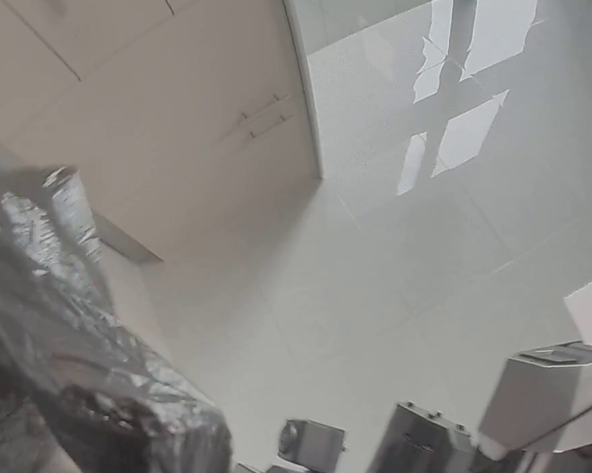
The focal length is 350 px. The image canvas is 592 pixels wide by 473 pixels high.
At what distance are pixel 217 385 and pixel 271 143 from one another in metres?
0.79

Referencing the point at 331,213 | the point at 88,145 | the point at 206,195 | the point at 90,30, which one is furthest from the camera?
the point at 331,213

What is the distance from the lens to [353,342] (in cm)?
111.5

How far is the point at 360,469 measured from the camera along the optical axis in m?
0.95

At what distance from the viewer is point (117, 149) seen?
30.85 inches

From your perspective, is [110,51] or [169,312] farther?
[169,312]

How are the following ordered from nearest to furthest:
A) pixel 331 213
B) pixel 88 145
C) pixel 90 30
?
pixel 90 30 < pixel 88 145 < pixel 331 213

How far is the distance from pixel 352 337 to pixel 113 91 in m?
0.95

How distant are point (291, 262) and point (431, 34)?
1.24 meters

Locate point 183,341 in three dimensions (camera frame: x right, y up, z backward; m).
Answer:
(-0.383, -0.368, -1.167)

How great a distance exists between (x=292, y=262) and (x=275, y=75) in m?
0.60

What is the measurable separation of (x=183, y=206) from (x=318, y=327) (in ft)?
1.89

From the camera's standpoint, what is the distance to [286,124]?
1.05 meters

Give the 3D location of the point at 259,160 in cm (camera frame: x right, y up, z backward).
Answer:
(-10.5, 23.5, -110.8)

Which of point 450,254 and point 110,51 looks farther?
point 450,254

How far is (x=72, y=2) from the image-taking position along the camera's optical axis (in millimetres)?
481

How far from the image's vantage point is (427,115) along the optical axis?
1.41 meters

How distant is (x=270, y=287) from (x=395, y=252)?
0.43 meters

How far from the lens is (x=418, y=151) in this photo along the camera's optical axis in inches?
53.27

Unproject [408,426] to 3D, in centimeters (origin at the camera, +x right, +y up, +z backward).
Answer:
(8.2, -11.9, -22.1)

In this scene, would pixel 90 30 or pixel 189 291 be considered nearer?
pixel 90 30

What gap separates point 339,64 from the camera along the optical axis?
1.57m

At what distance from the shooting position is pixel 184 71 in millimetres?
730
